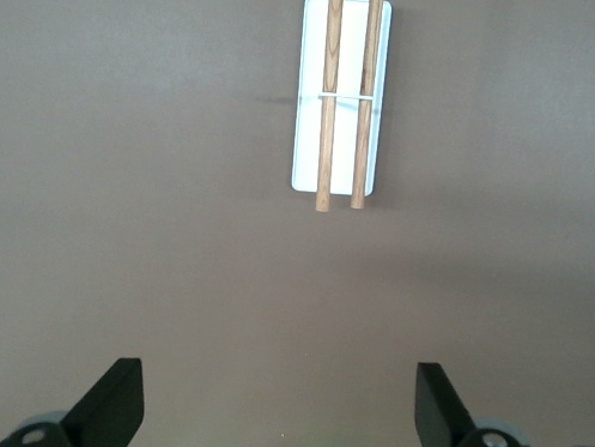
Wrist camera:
What's the camera depth reading for the point at (x=407, y=162)? approx. 23.6 inches
Let me know the depth of the point at (x=534, y=62). approx. 22.2 inches
Please report the distance between the lens and the point at (x=363, y=113). approx. 19.5 inches
Which is more close to camera, the point at (x=66, y=247) or the point at (x=462, y=415)? the point at (x=462, y=415)
what is distance of the point at (x=48, y=338) to the camera approx. 26.7 inches
How far back from the lens is the point at (x=362, y=100)? approx. 19.4 inches
need distance the point at (x=363, y=113) to the point at (x=462, y=415) approx. 16.3 inches
